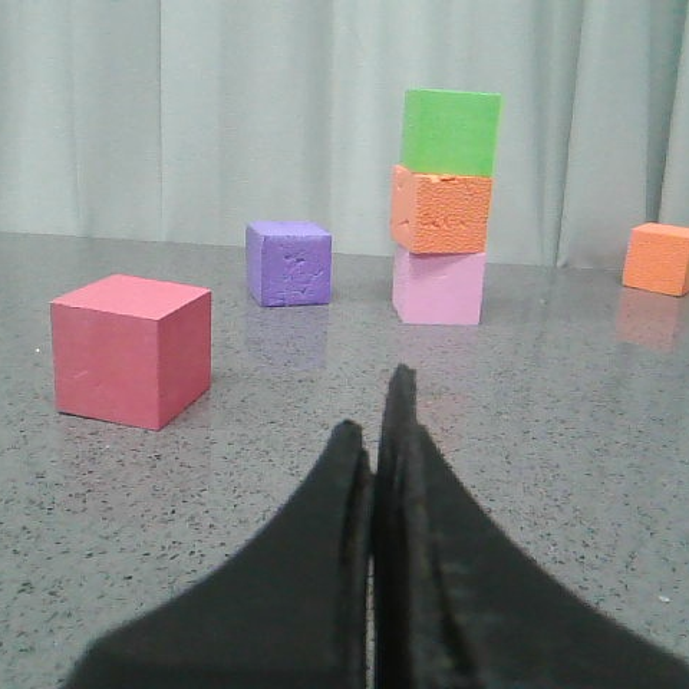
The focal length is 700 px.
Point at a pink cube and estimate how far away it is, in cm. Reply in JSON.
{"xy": [129, 336], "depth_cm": 35.0}
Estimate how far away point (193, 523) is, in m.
0.290
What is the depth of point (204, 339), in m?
0.398
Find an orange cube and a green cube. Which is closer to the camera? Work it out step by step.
Orange cube: at (665, 254), depth: about 70.0 cm
Green cube: at (448, 125), depth: about 51.6 cm
Depths: 51.6 < 70.0
Closer: green cube
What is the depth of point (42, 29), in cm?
72.8
